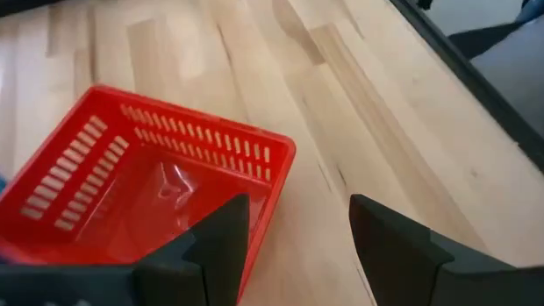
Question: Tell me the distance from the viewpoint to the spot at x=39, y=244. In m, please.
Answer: I'd say 0.172 m.

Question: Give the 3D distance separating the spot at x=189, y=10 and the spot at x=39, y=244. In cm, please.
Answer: Around 25.8 cm.

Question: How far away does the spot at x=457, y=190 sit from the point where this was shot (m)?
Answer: Depth: 0.198 m.

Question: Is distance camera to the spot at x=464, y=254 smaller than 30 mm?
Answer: no

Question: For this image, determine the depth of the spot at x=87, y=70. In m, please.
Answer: The depth is 0.282 m.

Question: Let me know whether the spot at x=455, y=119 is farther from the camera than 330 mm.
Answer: no

